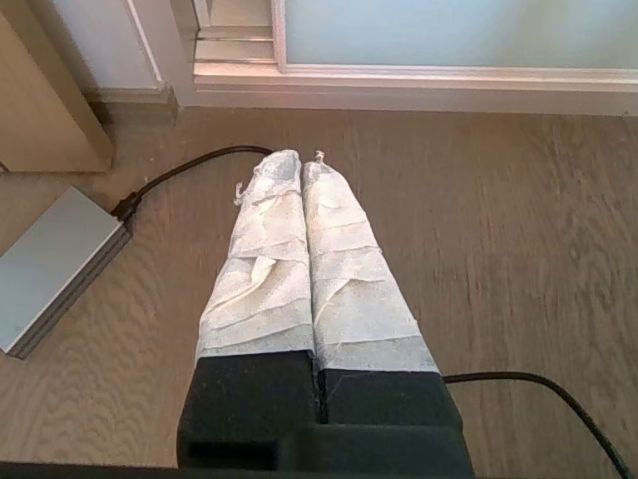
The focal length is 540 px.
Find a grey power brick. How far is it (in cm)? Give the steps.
Position in the image: (44, 273)
Edge pixels: (14, 243), (75, 299)
Apparent span = √((75 - 14)² + (299 - 243)²) = 83 px
Real span ≈ 11.4 cm
Depth = focal length · real span / apparent span = 540 · 11.4 / 83 = 74.2 cm
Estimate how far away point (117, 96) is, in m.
0.814
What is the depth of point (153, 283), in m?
0.757
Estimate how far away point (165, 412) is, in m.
0.686
